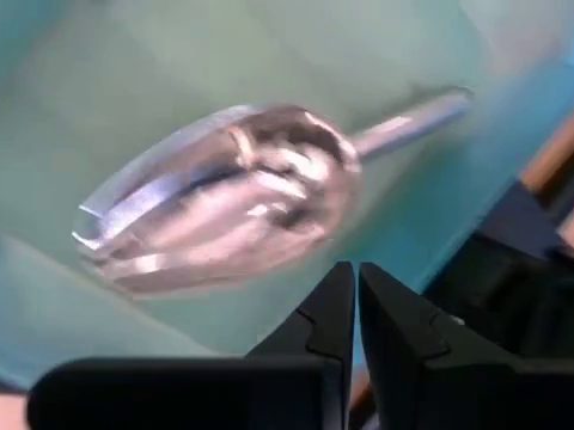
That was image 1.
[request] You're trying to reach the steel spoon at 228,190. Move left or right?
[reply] left
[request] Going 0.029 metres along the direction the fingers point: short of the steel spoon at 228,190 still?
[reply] yes
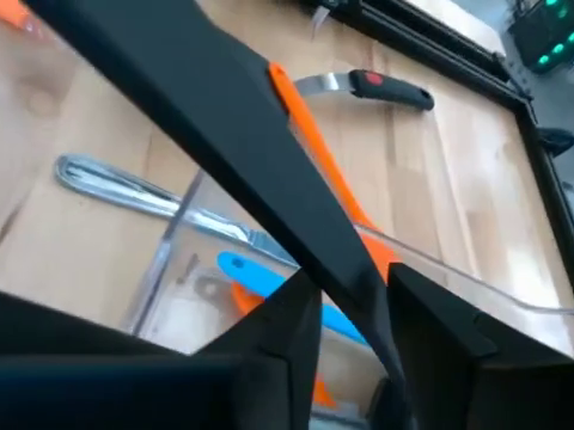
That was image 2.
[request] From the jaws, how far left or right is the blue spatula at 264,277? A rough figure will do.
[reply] 0.04 metres to the left
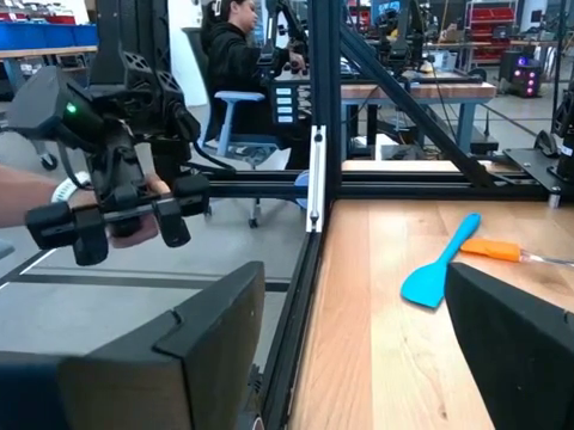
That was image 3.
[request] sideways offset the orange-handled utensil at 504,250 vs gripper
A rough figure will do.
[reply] 0.18 metres to the right
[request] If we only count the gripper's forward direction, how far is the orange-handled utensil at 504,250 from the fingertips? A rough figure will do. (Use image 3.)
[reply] 0.28 metres
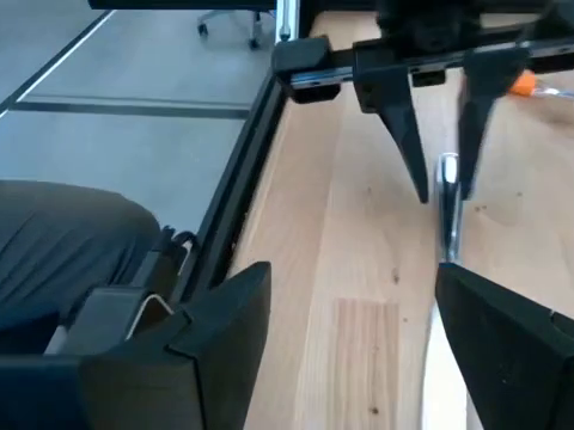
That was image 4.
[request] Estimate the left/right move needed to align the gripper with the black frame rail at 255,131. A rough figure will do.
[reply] 0.06 metres to the left
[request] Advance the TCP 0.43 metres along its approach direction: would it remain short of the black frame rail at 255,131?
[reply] no
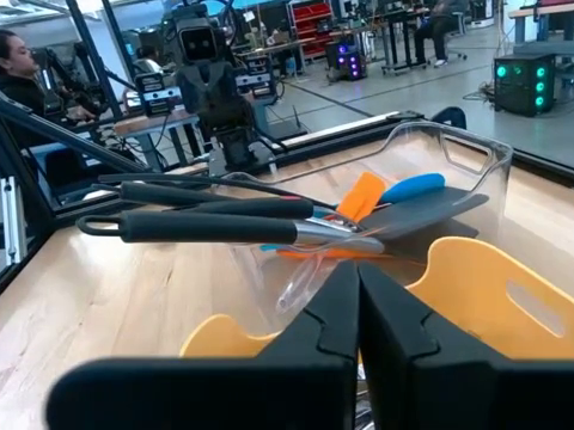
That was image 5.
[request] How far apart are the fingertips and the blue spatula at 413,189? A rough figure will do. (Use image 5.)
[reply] 0.32 metres
